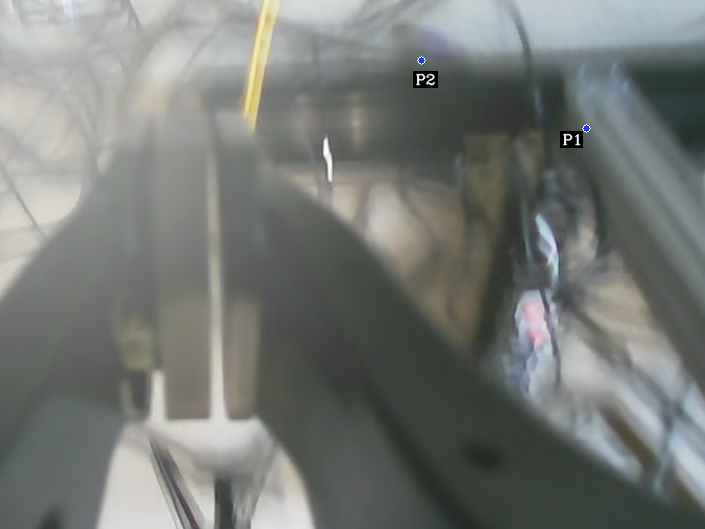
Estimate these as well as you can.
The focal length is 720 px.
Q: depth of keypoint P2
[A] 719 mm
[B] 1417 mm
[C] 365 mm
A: [A] 719 mm
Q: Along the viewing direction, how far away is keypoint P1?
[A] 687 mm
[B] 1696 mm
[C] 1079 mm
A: [A] 687 mm
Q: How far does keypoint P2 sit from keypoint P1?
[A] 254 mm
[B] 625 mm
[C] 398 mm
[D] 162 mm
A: [D] 162 mm
